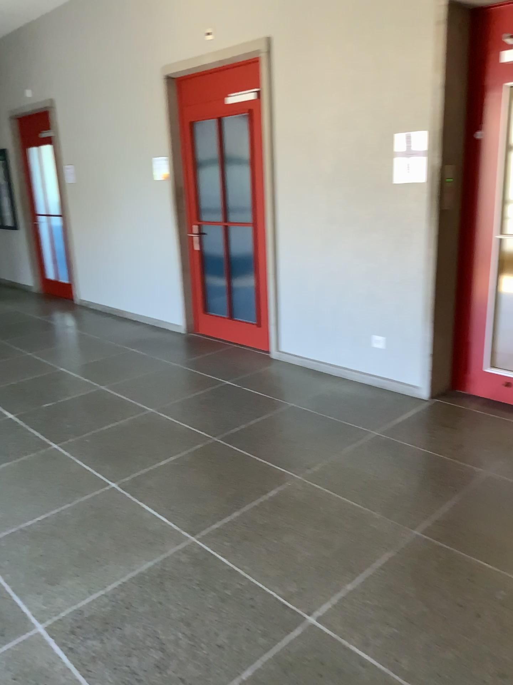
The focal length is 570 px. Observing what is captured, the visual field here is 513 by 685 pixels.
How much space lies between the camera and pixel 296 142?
4.22m

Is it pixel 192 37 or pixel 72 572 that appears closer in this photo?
pixel 72 572

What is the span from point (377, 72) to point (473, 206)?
41.2 inches

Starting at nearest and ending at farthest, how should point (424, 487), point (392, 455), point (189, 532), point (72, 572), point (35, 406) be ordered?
point (72, 572) → point (189, 532) → point (424, 487) → point (392, 455) → point (35, 406)

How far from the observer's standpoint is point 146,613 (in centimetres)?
205

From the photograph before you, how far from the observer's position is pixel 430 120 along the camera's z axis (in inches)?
134

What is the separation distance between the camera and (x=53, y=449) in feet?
11.0

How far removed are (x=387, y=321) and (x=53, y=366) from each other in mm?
2805

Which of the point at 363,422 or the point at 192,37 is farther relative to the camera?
the point at 192,37

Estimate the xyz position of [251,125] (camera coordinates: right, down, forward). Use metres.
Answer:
(-0.03, -1.69, 4.59)

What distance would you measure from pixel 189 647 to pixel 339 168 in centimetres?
315

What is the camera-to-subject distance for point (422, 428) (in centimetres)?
343

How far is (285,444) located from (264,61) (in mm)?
2852

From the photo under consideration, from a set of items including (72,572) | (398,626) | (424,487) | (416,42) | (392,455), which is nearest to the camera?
(398,626)

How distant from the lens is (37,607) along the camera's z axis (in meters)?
2.10

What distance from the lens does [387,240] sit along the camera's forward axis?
383 centimetres

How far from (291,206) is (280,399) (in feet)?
4.93

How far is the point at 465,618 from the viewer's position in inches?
77.2

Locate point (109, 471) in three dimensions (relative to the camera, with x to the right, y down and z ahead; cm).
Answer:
(-79, 73, 308)

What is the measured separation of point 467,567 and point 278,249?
293 centimetres

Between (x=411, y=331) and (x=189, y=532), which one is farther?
(x=411, y=331)

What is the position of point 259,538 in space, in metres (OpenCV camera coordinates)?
(0.02, 0.87, 2.45)

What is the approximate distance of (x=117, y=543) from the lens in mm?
2459
